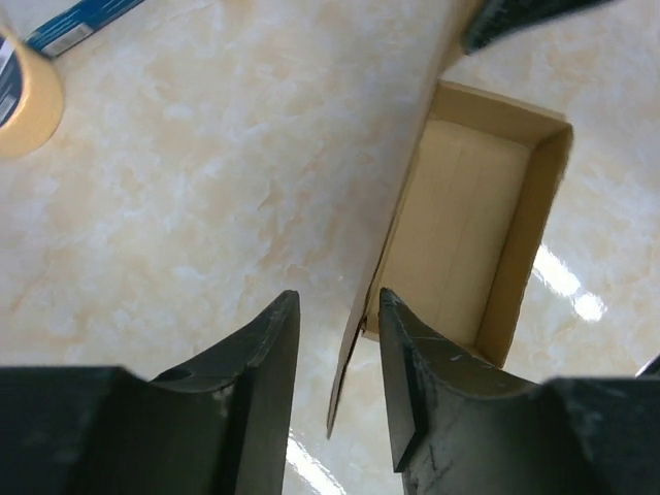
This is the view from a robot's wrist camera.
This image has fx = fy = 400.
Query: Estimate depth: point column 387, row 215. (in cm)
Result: Approximately 33 centimetres
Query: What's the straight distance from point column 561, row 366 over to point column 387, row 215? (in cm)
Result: Approximately 18 centimetres
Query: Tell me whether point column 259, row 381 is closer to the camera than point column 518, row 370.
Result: Yes
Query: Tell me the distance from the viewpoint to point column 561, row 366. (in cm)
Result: Approximately 31 centimetres
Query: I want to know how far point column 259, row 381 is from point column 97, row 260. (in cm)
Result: Approximately 31 centimetres
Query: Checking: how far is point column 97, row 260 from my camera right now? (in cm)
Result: Approximately 33 centimetres
